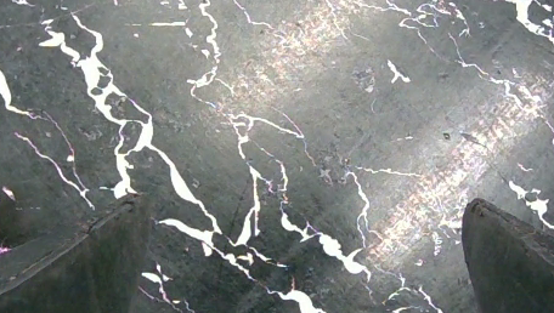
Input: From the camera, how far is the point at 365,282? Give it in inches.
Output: About 11.2 in.
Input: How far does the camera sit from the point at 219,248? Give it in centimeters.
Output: About 28.6 cm.
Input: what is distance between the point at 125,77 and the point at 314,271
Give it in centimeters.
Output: About 14.6 cm.
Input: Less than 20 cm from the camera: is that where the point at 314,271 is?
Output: No.
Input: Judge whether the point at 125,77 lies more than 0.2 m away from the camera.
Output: Yes.
